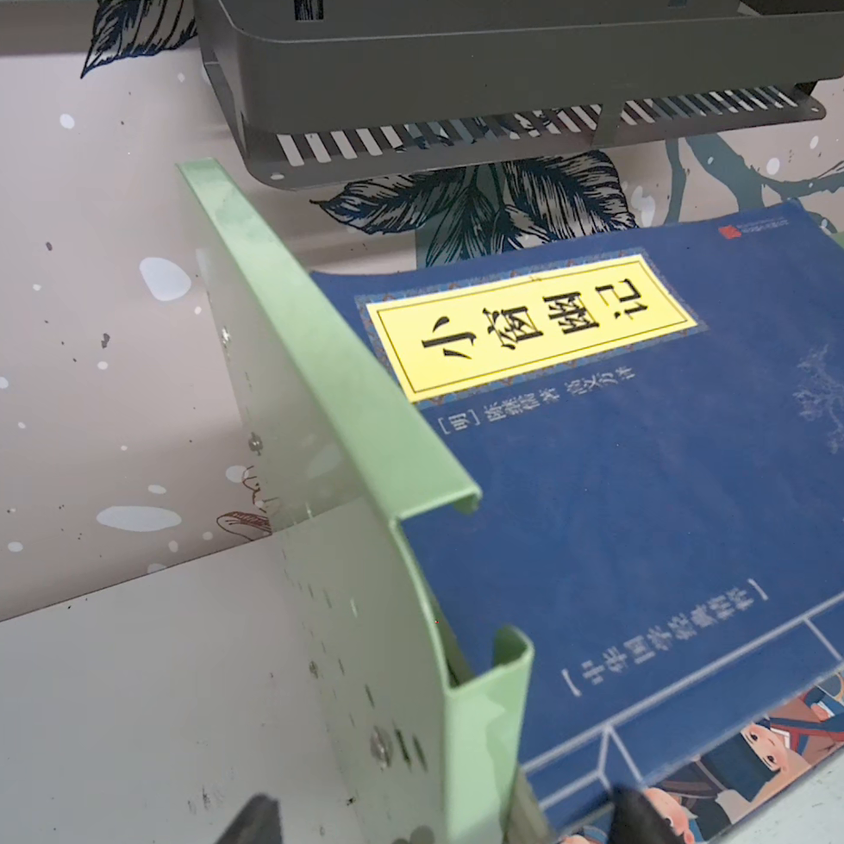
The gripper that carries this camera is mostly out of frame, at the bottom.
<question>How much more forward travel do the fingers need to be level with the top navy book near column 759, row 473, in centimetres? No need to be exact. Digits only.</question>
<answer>6</answer>
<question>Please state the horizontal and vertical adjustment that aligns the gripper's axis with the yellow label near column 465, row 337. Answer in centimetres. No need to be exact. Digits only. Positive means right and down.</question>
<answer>1, -5</answer>
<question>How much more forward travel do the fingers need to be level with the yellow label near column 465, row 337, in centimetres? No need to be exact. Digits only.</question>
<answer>9</answer>
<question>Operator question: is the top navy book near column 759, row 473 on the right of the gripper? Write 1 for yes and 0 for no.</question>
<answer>1</answer>
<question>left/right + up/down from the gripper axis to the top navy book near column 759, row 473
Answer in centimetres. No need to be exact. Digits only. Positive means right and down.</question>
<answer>8, -3</answer>
